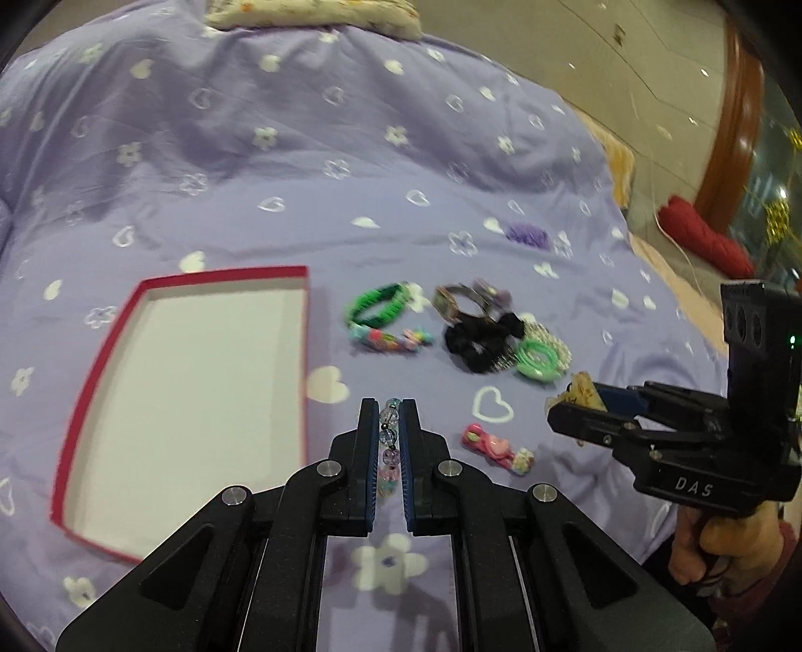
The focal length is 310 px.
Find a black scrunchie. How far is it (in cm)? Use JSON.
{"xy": [477, 340], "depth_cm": 28.4}
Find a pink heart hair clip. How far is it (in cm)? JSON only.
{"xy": [477, 440], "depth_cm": 20.9}
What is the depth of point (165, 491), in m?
0.157
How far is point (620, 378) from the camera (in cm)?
27.2
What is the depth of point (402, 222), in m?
0.437
